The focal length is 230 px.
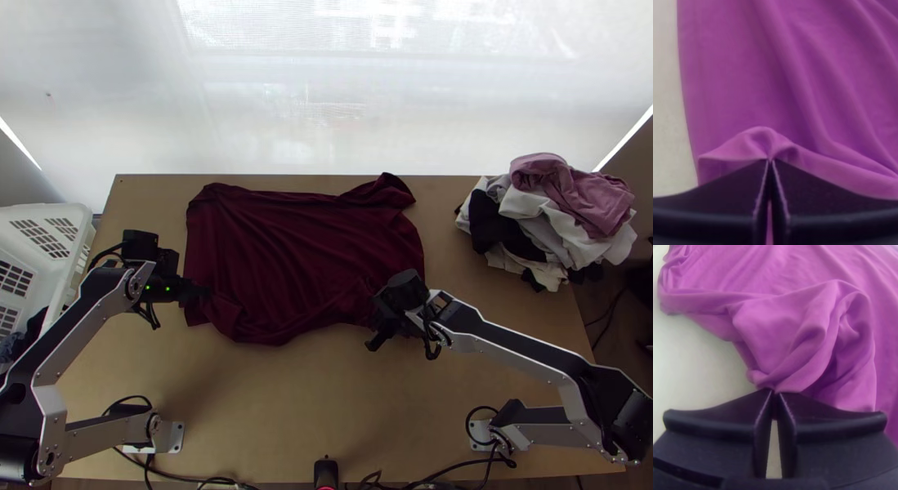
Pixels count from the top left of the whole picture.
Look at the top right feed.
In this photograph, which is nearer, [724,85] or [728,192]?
[728,192]

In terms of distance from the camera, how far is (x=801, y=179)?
0.247 ft

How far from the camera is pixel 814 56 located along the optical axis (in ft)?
0.596

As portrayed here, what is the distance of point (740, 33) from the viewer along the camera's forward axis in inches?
6.94

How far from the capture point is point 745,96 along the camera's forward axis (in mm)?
171

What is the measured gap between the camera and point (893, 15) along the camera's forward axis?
0.203m

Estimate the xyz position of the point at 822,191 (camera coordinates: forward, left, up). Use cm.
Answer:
(6.3, -1.3, -2.0)

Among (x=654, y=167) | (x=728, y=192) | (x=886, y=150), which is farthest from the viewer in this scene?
(x=886, y=150)

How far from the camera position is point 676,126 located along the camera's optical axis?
0.161 meters

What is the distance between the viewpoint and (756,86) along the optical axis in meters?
0.174

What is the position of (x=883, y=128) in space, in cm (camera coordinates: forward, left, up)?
(18.6, -9.4, -0.7)

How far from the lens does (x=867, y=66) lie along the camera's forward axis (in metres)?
0.192

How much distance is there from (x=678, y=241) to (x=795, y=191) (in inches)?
1.38

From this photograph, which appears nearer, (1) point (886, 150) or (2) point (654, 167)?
(2) point (654, 167)

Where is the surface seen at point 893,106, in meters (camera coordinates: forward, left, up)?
(0.190, -0.107, 0.013)

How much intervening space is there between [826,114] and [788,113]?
0.031m

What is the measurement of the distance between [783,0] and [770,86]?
0.270 ft

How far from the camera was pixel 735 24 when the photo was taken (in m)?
0.176

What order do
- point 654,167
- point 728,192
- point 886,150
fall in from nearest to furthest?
point 728,192, point 654,167, point 886,150

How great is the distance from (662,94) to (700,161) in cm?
6.0

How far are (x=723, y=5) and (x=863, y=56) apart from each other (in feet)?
0.431

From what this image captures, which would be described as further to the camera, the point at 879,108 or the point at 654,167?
the point at 879,108

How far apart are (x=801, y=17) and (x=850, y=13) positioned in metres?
0.048
